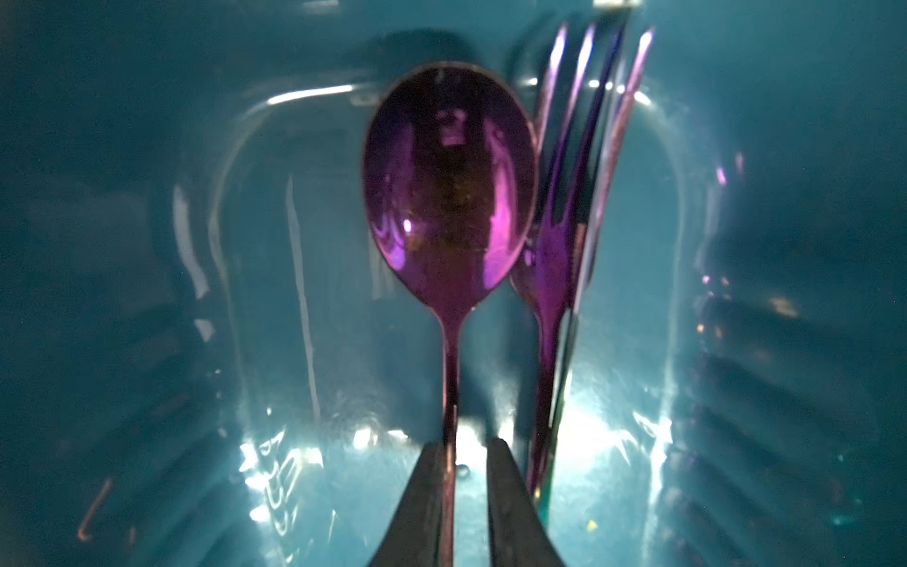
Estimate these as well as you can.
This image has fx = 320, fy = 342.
**Question:** In the wrist cam view, is the spoon located at (x=449, y=196) up or down from where the gripper points, and by how much? No need to be exact.
**Answer:** 0.07 metres up

**Question:** Let me know the depth of the spoon located at (x=449, y=196). No need to be exact.
**Answer:** ~0.07 metres

